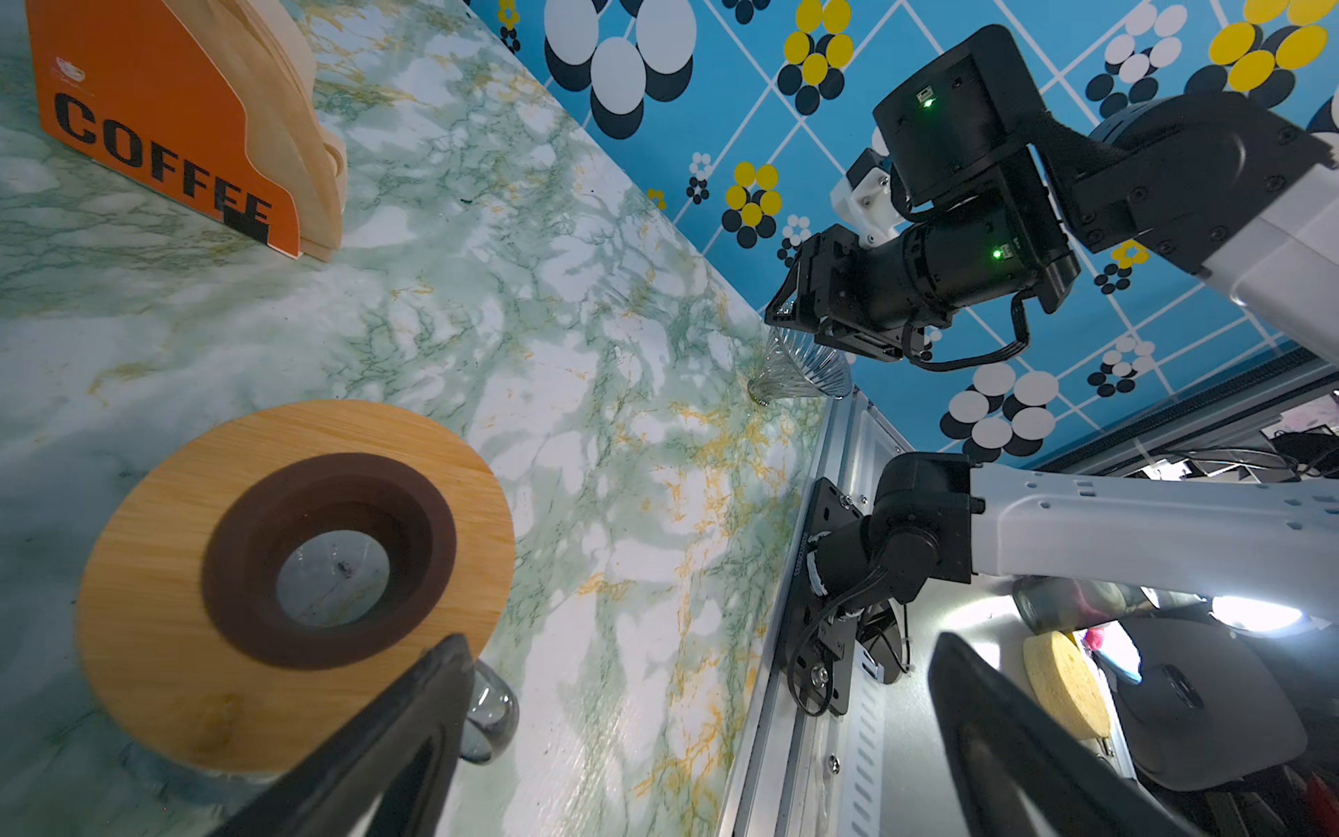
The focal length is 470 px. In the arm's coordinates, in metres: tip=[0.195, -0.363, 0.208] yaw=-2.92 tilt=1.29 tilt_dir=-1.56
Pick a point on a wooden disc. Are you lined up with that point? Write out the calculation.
Wooden disc: at (230, 713)
Going straight down, the gripper lands at: (494, 746)
Gap right in the picture ≈ -0.073 m
Gap up in the picture ≈ -0.003 m
Picture right, in the arm's axes = (cos(yaw), sin(yaw)) = (cos(-2.92), sin(-2.92)) = (-0.976, -0.220)
Picture up, in the arm's axes = (-sin(yaw), cos(yaw)) = (0.220, -0.976)
Move = gap right × picture right + gap up × picture up = -0.073 × (-0.976, -0.220) + (-0.003) × (0.220, -0.976) = (0.071, 0.019) m
New position = tip + move = (0.195, -0.363) + (0.071, 0.019) = (0.266, -0.344) m
Length of the move = √(0.071² + 0.019²) = 0.073 m
Lined up (within 0.02 m)? 0.073 ≥ 0.02, so no
